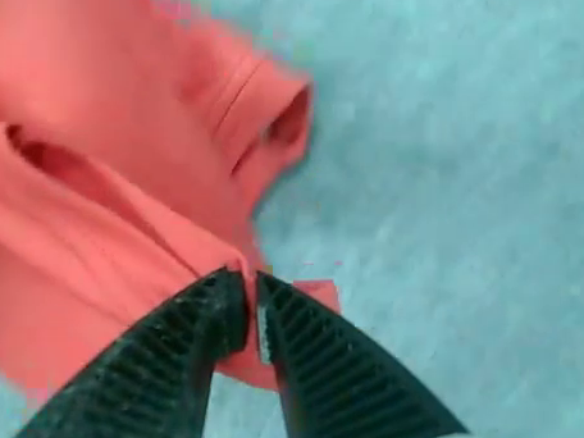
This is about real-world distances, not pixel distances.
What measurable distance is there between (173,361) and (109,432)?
1.7 centimetres

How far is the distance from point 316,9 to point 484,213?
4.97 inches

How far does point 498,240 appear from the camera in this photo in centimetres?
28.9

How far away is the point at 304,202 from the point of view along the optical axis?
27.6cm

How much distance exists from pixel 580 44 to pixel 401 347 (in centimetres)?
16.9

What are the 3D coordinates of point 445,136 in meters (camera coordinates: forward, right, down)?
(0.276, 0.073, -0.039)

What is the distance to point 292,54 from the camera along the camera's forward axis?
262mm

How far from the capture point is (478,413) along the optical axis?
0.308 m

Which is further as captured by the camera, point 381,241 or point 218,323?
point 381,241

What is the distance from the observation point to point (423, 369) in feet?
0.983

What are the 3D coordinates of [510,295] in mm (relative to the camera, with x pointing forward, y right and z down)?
(296, 109, 38)

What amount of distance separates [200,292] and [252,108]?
0.132 meters

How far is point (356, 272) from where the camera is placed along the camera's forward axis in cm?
28.6

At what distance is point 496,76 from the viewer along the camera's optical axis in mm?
272

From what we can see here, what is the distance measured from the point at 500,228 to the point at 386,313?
0.229ft

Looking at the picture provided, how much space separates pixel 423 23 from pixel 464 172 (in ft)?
0.238

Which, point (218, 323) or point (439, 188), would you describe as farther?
point (439, 188)

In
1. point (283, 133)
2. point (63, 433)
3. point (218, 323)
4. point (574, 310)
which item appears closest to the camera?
point (63, 433)

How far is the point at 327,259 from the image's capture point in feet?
0.929

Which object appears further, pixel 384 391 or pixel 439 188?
pixel 439 188

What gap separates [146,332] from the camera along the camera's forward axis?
10.6cm

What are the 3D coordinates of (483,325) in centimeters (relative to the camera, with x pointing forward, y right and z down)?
(29.8, 9.7, 5.4)

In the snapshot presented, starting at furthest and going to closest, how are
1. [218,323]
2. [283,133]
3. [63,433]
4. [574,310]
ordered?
1. [574,310]
2. [283,133]
3. [218,323]
4. [63,433]
